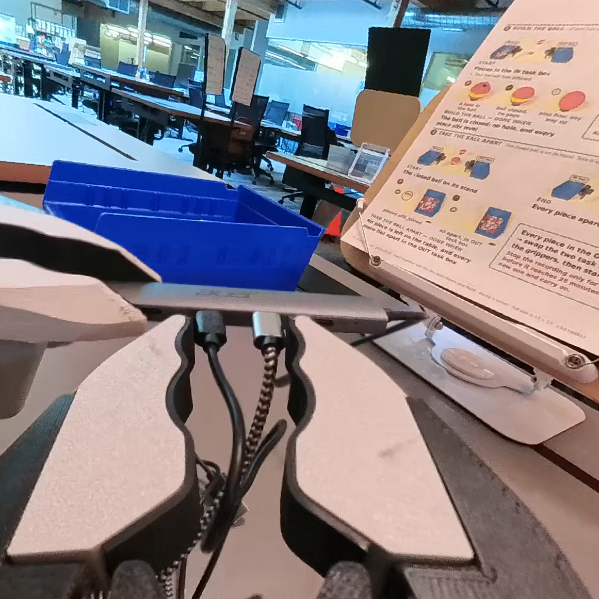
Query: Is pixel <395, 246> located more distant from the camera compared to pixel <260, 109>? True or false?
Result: False
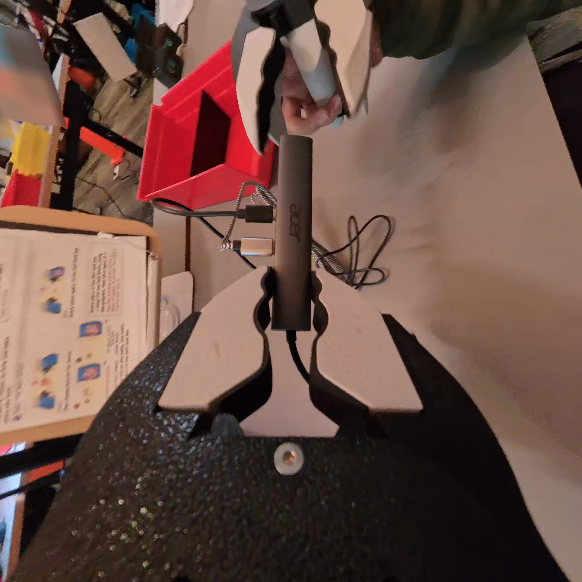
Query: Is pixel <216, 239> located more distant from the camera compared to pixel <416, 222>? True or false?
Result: True
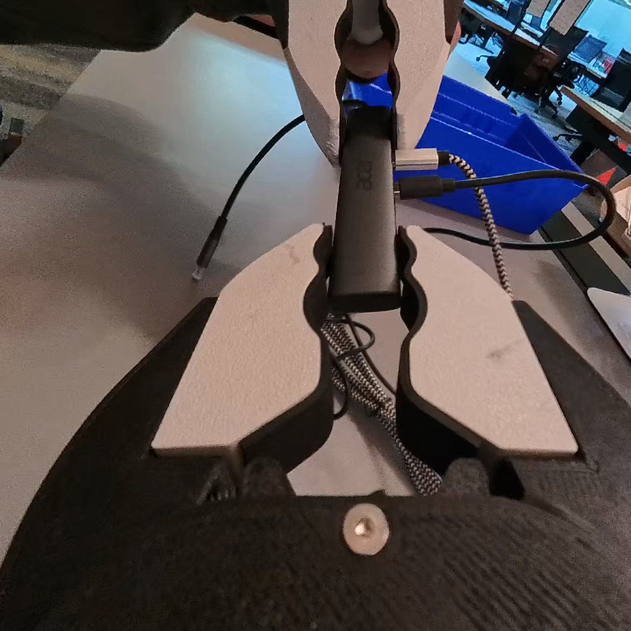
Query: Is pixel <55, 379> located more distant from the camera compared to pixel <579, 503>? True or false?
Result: True
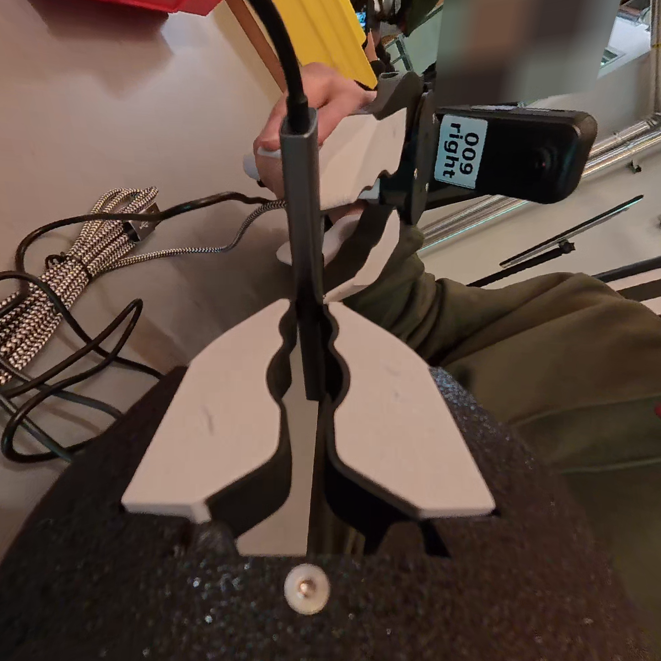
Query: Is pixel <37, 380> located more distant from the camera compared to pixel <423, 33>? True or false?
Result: False
